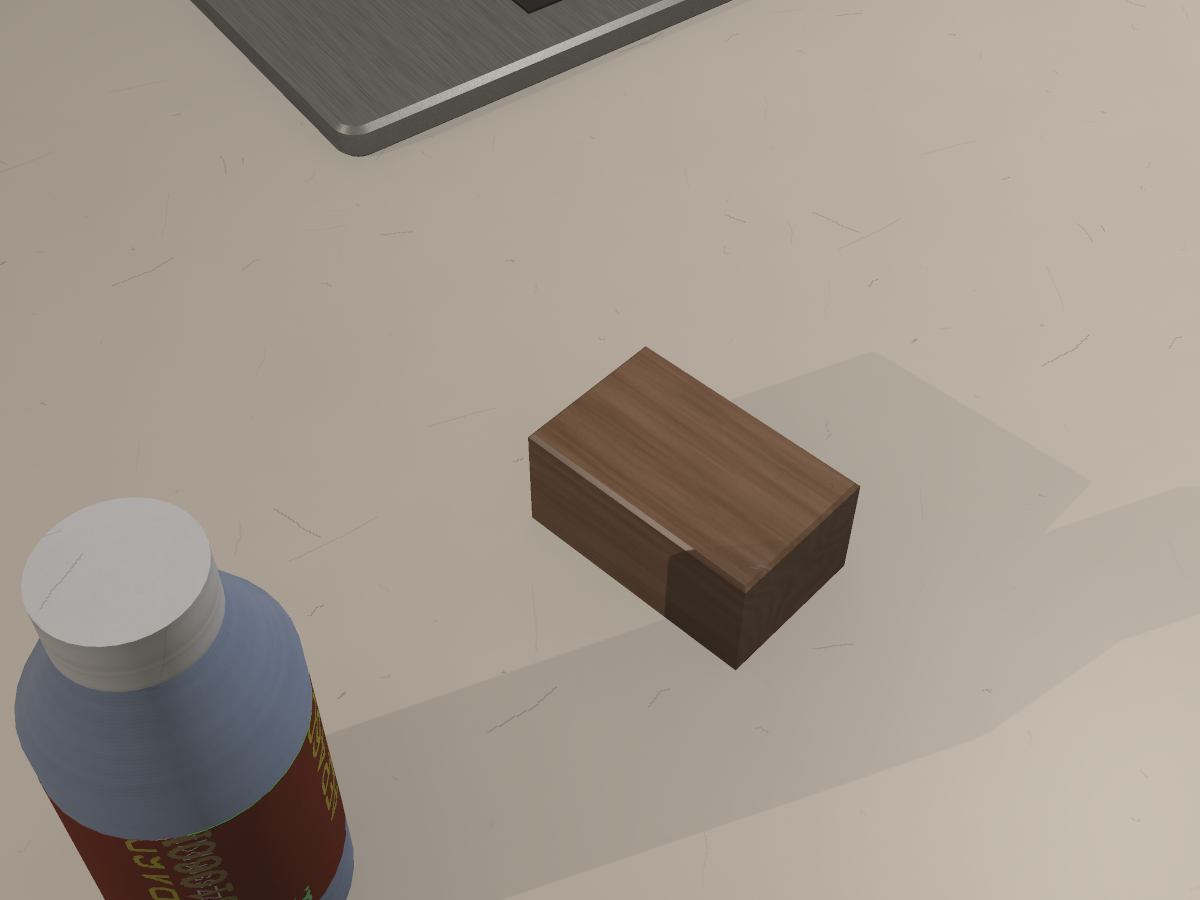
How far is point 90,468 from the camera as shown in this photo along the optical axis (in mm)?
405

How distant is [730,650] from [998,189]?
200mm

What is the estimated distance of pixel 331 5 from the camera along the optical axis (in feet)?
1.725

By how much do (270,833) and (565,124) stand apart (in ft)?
0.945

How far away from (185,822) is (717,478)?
15.0cm

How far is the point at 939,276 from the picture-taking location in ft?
1.490

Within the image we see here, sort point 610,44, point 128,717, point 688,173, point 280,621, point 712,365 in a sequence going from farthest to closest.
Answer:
point 610,44, point 688,173, point 712,365, point 280,621, point 128,717

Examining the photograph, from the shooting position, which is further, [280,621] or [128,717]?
[280,621]

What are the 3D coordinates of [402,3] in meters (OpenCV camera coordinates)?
(-0.068, -0.153, 0.527)

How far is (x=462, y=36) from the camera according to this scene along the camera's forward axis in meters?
0.514

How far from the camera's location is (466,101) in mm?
500

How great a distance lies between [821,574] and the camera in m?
0.373

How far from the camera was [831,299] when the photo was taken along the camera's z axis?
1.469 ft

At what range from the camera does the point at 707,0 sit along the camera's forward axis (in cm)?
53.9

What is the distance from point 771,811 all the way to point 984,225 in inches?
8.37

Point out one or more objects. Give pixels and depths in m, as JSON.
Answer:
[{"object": "bottle", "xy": [175, 716], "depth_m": 0.253}]

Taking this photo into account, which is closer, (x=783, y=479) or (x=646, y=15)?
(x=783, y=479)

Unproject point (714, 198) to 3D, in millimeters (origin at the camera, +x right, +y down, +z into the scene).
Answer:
(36, -78, 477)
